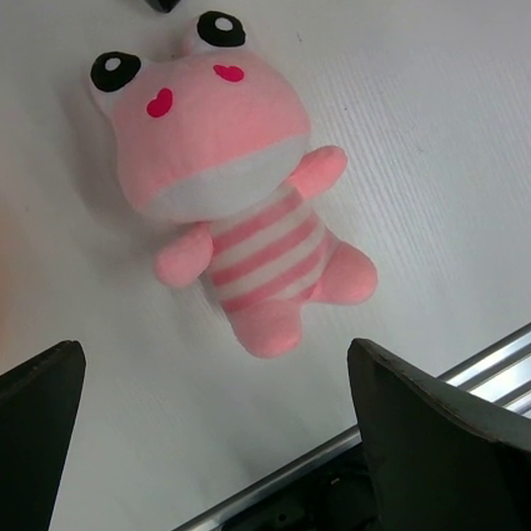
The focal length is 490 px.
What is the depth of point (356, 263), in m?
0.29
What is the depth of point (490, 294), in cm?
37.9
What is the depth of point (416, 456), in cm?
9.7
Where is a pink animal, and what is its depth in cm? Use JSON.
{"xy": [211, 126], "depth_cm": 24.2}
